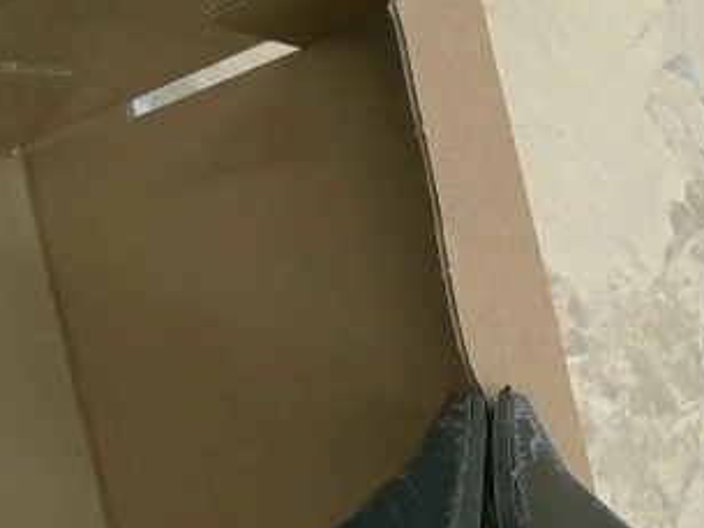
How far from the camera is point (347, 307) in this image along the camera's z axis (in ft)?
0.587

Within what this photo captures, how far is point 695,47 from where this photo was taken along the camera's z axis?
45.7cm

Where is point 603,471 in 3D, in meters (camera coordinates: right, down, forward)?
(0.101, 0.083, 0.351)

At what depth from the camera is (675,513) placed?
37.4 cm

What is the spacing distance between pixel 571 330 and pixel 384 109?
0.686 ft

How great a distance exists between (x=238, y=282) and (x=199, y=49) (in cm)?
4.9

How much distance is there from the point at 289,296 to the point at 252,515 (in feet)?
0.163

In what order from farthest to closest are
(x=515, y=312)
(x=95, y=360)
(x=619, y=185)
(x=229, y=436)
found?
(x=619, y=185) > (x=95, y=360) > (x=229, y=436) > (x=515, y=312)

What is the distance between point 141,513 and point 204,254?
6.8 centimetres

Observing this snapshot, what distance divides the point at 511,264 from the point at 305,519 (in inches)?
2.89

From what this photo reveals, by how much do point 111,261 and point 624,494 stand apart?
23.3 centimetres

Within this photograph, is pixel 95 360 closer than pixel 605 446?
Yes

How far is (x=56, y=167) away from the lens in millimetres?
230

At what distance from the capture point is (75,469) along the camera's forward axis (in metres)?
0.229

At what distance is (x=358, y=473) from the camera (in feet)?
0.588

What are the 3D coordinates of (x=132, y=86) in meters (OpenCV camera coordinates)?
(-0.047, -0.038, 0.209)

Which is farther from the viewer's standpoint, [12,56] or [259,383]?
[12,56]

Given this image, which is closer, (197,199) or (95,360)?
(197,199)

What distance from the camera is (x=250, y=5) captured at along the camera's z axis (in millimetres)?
169

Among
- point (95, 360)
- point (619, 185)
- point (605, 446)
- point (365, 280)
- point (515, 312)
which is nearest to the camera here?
point (515, 312)

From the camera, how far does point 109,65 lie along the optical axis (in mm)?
209

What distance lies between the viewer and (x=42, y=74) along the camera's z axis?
0.206 metres

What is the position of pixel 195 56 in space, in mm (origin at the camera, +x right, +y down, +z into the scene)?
(-32, -43, 197)
